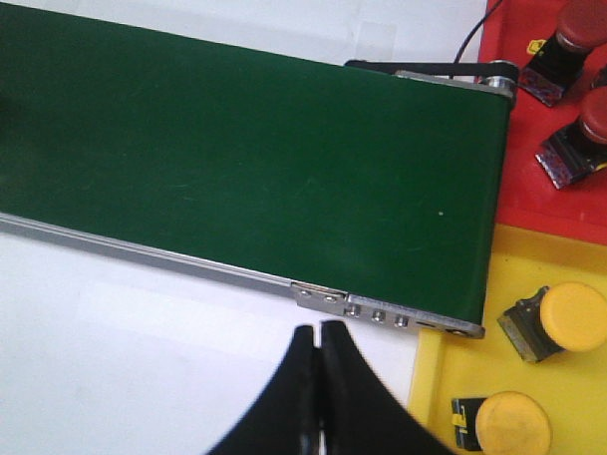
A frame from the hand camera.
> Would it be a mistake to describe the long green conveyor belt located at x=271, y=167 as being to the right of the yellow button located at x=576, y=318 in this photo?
yes
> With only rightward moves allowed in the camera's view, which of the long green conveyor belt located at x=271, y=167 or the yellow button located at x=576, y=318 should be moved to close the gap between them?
the long green conveyor belt
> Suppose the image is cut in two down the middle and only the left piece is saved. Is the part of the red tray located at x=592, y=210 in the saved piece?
no
